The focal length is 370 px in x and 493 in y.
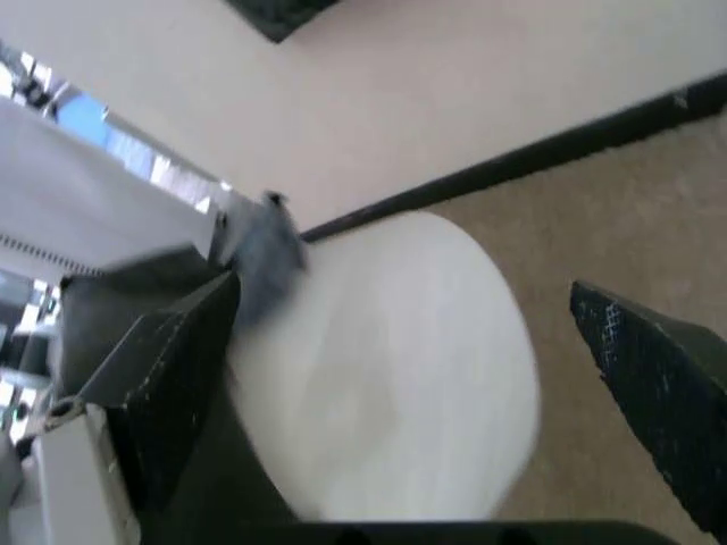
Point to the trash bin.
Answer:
[386,376]

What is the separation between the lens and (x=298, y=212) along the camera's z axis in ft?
2.903

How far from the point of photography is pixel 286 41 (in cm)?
49.2

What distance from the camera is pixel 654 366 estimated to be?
8.3 centimetres

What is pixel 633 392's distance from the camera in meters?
0.091

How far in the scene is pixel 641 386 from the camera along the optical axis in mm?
88
